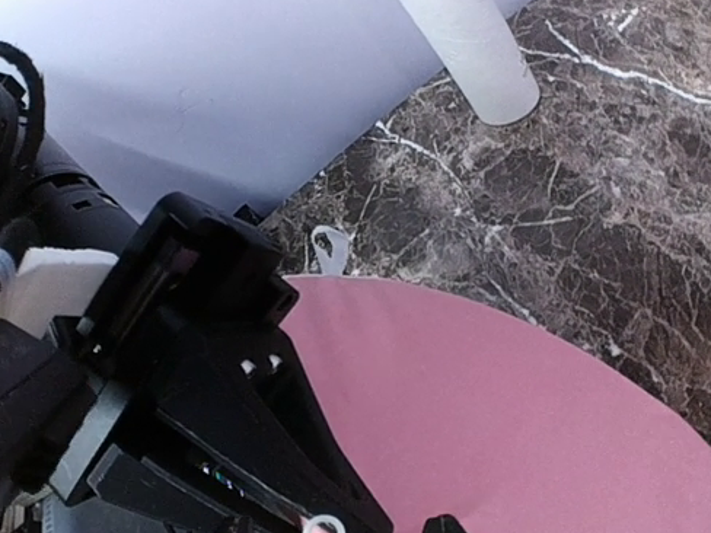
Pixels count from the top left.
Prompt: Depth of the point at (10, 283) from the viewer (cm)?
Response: 8.0 cm

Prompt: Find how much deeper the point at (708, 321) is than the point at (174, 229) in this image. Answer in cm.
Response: 12.8 cm

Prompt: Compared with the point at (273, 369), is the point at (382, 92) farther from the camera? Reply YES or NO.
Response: YES

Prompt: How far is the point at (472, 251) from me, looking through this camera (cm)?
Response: 38.1 cm

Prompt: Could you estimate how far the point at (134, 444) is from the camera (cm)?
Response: 11.6 cm

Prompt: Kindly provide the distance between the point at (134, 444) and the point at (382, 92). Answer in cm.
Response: 51.2 cm

